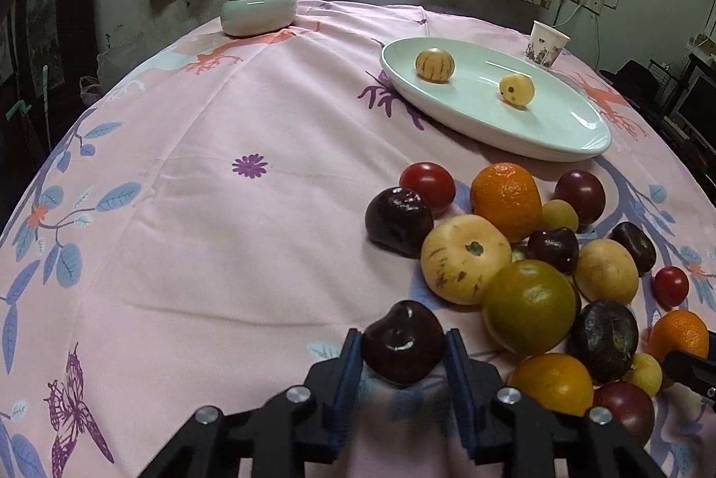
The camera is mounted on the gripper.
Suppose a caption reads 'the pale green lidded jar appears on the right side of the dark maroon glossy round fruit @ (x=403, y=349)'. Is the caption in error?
yes

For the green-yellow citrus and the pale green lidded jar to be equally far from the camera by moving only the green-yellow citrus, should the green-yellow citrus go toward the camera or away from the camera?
away from the camera

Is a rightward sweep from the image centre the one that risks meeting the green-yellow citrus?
yes

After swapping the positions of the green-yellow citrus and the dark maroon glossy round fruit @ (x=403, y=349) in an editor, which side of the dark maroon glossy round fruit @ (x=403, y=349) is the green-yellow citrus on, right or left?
left

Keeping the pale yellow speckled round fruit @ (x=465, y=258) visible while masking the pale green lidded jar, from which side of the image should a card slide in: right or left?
left

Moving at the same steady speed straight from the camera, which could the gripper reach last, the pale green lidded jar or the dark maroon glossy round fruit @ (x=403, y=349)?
the pale green lidded jar

